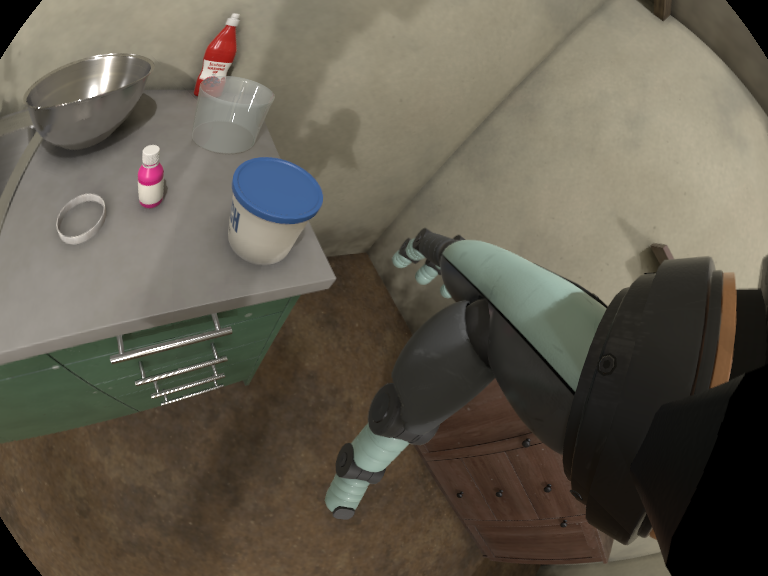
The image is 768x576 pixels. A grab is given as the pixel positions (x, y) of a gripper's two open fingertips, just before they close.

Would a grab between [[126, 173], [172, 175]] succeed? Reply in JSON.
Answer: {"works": true}

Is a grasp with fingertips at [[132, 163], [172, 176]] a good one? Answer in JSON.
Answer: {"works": true}

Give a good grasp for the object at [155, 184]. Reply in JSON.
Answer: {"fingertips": [[128, 182], [172, 161]]}

